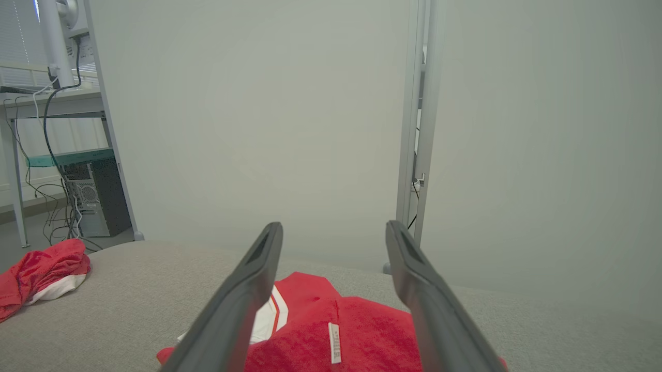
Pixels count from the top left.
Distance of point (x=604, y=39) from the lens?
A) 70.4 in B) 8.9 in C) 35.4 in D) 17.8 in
D) 17.8 in
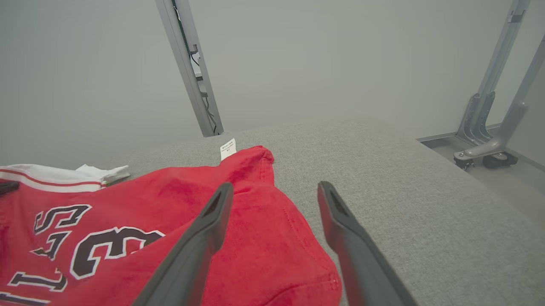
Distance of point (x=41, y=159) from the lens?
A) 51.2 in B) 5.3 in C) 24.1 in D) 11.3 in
C) 24.1 in
